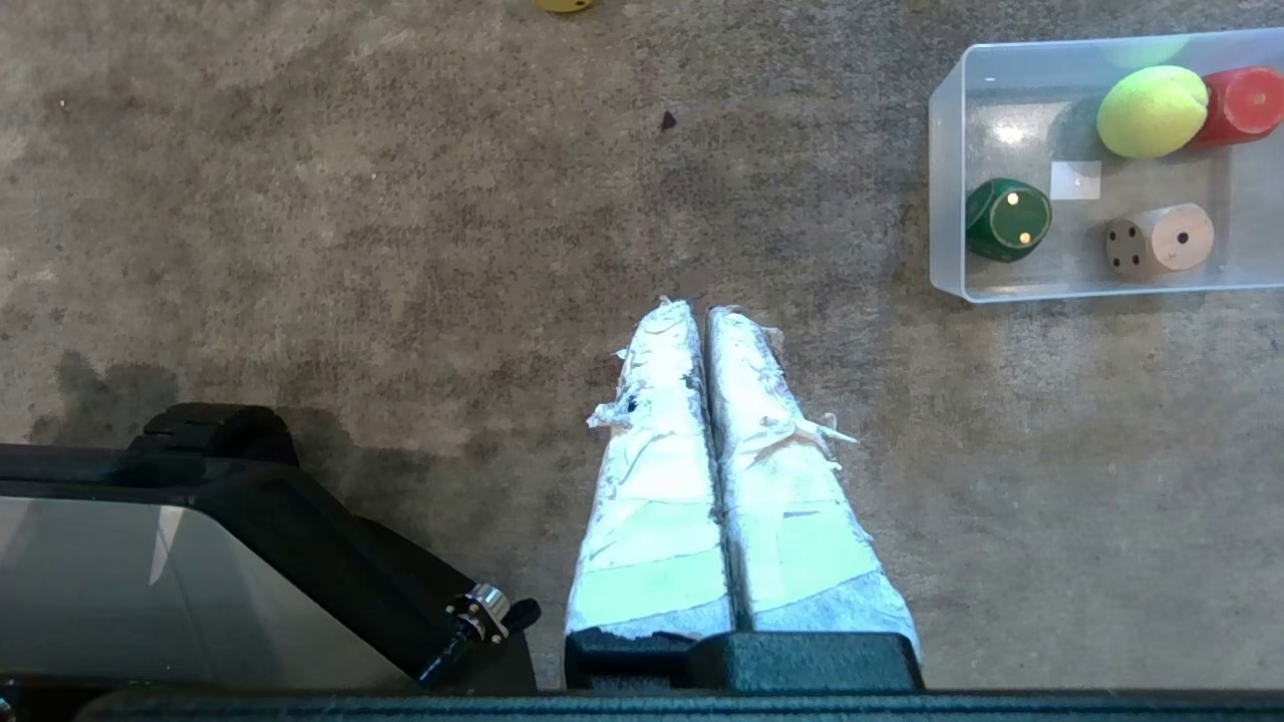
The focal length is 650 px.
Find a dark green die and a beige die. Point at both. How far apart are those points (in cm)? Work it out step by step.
Dark green die: pixel (1008, 219), depth: about 47.6 cm
Beige die: pixel (1160, 241), depth: about 48.0 cm
Difference across the image: about 11.7 cm
Depth difference = 48.0 - 47.6 = 0.4 cm
Distance = sqrt(difference across the image^2 + depth difference^2) = sqrt(11.7^2 + 0.4^2) = 11.7 cm
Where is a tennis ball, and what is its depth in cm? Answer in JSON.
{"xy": [1150, 111], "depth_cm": 46.9}
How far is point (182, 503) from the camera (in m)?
0.302
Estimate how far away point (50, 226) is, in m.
0.540
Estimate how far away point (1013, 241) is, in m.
0.479
